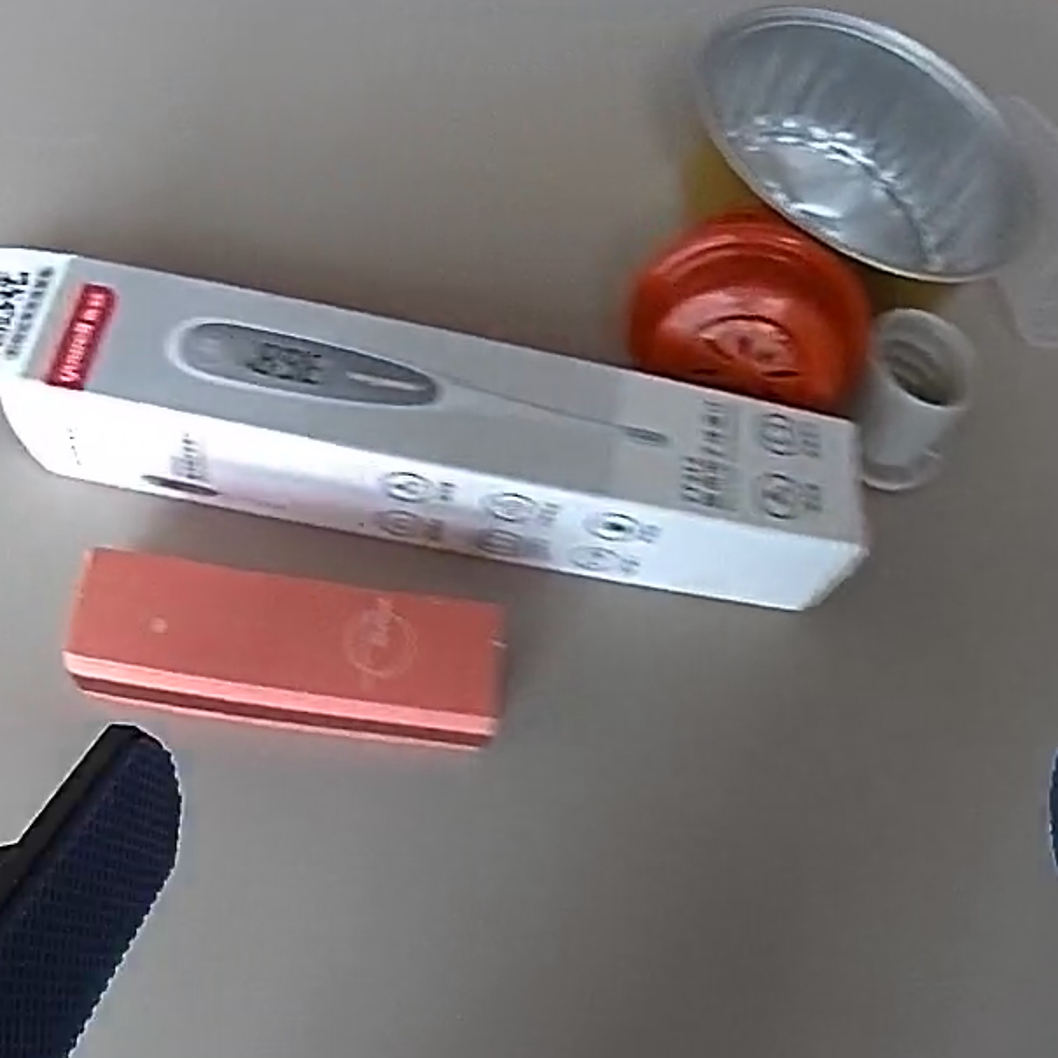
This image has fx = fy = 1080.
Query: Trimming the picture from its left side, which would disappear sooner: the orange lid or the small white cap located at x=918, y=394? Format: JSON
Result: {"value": "the orange lid"}
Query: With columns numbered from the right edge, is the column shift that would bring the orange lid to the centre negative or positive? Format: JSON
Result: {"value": "positive"}
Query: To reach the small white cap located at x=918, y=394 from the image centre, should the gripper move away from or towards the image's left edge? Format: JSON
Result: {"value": "away from"}
